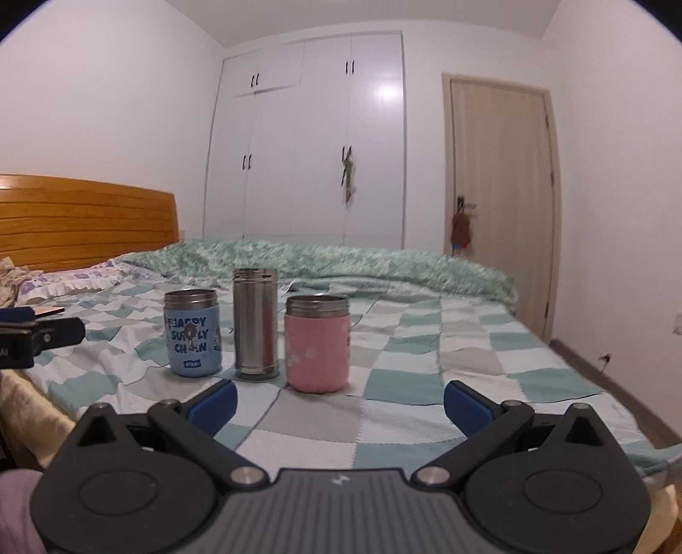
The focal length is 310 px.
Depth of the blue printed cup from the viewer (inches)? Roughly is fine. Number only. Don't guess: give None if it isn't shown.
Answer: 15
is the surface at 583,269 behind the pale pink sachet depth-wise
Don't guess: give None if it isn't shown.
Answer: None
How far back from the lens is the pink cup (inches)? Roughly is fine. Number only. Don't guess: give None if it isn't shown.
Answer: 14
